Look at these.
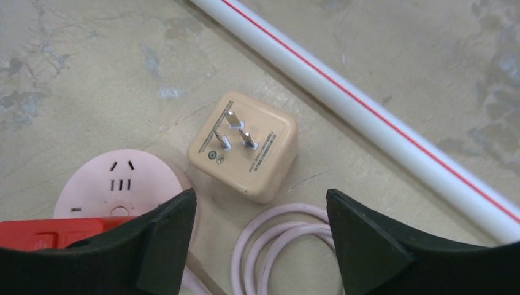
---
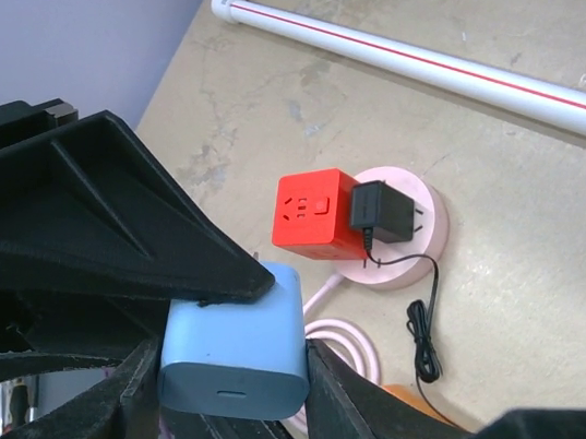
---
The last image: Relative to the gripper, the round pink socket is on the right.
